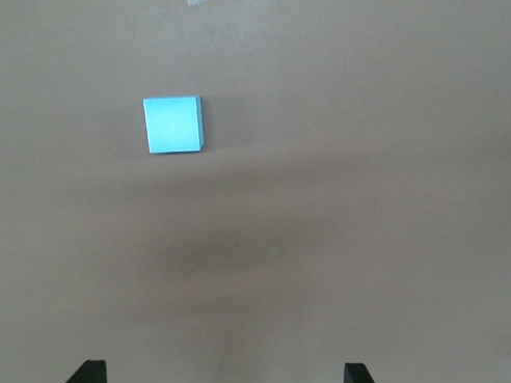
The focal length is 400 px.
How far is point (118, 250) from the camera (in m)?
0.565
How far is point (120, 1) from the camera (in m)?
0.465
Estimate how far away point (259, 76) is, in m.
0.502
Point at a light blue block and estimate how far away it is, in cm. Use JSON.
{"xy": [173, 120], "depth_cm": 46.6}
